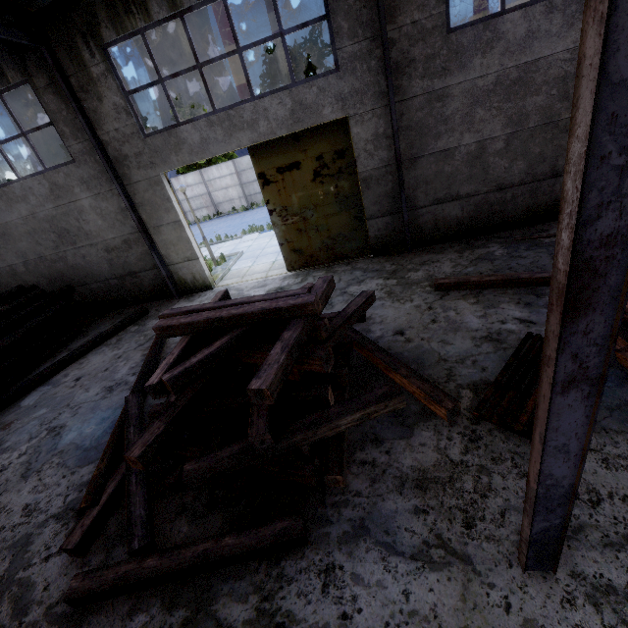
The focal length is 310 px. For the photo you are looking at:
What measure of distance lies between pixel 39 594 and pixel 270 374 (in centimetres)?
385

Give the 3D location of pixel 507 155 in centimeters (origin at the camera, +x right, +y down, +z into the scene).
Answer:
(493, -403, 799)

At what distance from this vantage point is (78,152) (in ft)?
30.1

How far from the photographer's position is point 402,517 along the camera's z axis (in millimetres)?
3383

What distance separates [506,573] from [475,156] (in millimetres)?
8622

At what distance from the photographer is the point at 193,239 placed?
10375 mm

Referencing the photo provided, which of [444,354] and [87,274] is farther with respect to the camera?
[87,274]

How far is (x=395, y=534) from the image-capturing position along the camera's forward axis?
3266 mm

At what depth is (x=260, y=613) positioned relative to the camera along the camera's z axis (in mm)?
2996

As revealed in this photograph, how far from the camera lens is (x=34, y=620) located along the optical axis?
3.45 metres

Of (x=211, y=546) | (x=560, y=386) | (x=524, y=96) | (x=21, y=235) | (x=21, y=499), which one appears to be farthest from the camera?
(x=21, y=235)

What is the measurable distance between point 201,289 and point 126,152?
4.56m

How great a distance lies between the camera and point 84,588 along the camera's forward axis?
3391 mm

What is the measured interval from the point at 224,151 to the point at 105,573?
9.03 m

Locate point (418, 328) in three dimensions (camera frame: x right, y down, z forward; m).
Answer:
(2.04, 0.28, 6.14)

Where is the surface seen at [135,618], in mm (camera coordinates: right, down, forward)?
(-1829, 3129, 3225)

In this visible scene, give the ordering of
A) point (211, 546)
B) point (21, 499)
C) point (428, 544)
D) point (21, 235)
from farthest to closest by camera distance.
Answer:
point (21, 235), point (21, 499), point (211, 546), point (428, 544)

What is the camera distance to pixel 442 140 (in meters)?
7.98

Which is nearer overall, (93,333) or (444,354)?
(444,354)

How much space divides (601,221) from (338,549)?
360 cm

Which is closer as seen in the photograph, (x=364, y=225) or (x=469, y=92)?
(x=469, y=92)

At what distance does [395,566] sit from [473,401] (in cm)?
232

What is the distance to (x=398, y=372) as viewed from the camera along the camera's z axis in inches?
194
